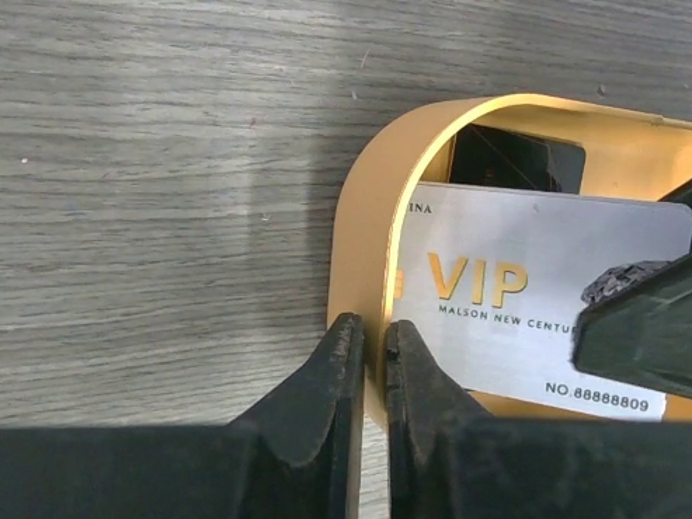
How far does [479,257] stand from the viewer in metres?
0.15

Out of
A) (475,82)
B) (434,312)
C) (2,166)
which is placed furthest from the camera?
(475,82)

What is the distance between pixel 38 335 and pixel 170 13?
84 mm

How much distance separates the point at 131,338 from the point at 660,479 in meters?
0.15

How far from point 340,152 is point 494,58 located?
0.196 feet

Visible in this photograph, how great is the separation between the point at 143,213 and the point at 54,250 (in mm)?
22

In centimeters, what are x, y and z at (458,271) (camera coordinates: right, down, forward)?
(3.0, 0.3, 15.8)

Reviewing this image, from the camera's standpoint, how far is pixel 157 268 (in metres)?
0.16

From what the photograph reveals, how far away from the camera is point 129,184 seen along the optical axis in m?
0.15

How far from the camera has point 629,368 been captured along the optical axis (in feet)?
0.40

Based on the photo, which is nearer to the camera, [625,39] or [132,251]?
[132,251]

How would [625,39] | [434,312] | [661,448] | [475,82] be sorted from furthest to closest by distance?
[625,39] → [475,82] → [434,312] → [661,448]

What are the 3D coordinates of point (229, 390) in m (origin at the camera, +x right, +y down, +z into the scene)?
(-0.032, 0.037, 0.171)

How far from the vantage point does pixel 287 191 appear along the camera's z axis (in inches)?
6.59

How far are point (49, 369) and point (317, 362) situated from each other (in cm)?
7.9

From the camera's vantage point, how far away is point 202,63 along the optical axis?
0.500ft

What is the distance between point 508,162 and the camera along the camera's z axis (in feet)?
0.59

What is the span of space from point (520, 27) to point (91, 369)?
159mm

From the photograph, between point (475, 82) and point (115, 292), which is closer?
point (115, 292)

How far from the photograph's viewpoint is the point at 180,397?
16.6 cm

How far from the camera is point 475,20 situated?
0.593ft

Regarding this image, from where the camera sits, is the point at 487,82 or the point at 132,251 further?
the point at 487,82

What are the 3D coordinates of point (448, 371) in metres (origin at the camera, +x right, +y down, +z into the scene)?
(0.028, 0.030, 0.162)
